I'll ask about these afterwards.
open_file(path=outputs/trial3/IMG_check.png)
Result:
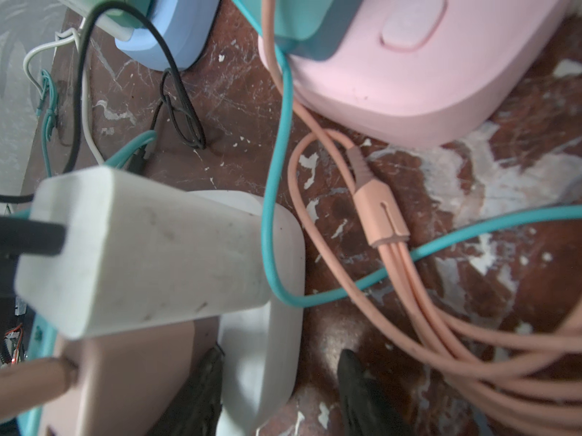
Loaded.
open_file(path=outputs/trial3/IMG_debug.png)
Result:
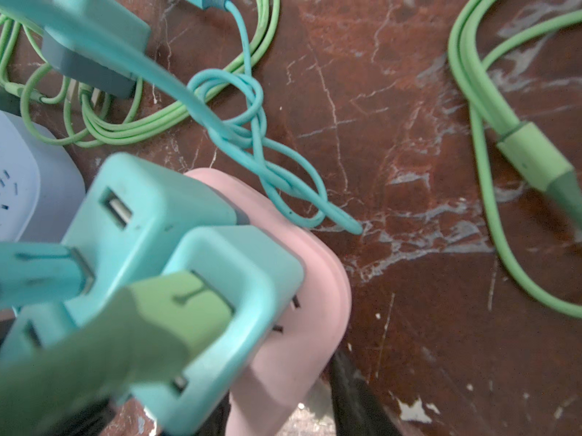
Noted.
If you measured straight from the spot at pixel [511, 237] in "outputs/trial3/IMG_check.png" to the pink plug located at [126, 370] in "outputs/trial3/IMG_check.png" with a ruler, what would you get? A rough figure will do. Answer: 12 centimeters
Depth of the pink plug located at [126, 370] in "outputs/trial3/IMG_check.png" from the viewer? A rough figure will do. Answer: 7 centimeters
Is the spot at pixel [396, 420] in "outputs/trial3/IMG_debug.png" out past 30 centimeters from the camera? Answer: nope
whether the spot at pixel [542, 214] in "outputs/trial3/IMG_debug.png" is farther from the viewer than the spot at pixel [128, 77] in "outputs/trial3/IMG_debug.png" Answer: nope
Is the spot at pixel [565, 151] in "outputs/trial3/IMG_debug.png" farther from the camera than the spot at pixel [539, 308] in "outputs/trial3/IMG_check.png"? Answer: yep
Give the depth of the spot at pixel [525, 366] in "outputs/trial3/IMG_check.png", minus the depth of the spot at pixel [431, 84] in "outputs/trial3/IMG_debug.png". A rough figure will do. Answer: -5 centimeters
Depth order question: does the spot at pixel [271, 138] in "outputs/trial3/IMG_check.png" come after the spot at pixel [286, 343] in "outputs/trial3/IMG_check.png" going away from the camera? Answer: yep
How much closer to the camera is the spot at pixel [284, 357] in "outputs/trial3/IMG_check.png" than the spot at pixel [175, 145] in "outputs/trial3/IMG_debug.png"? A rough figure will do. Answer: 5 centimeters
